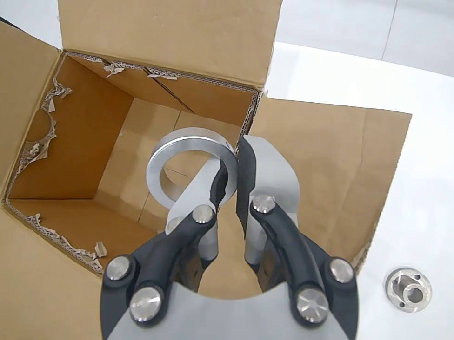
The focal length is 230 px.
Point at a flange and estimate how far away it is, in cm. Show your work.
Position in the image: (408, 284)
Opposite edges: (386, 279), (429, 300)
Span in the image = sqrt((429 - 386)^2 + (300 - 279)^2) = 48 px
Real span ≈ 6.0 cm
Distance from the camera = focal length * real span / span in the image = 230 * 6.0 / 48 = 28.8 cm
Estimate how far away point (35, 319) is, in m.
0.218
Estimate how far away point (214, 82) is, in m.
0.246
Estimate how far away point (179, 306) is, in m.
0.059
